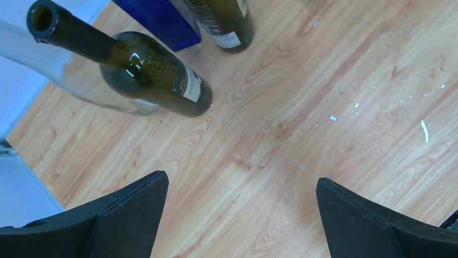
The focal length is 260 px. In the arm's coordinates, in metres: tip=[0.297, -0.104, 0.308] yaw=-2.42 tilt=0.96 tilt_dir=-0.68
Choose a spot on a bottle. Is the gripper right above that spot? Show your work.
Bottle: pixel (143, 72)
Spot straight below the gripper: (283, 169)
Error right in the image ≈ -0.131 m
Error up in the image ≈ 0.103 m
Image right, in the arm's axes = (cos(yaw), sin(yaw)) = (cos(-2.42), sin(-2.42)) = (-0.751, -0.661)
Image up, in the arm's axes = (-sin(yaw), cos(yaw)) = (0.661, -0.751)
Move = error right * image right + error up * image up = -0.131 * (-0.751, -0.661) + 0.103 * (0.661, -0.751) = (0.166, 0.009) m
Goal = tip + move = (0.297, -0.104) + (0.166, 0.009) = (0.463, -0.095) m
Length of the move = sqrt(0.166^2 + 0.009^2) = 0.166 m
Lined up (within 0.02 m)? 0.166 >= 0.02, so no
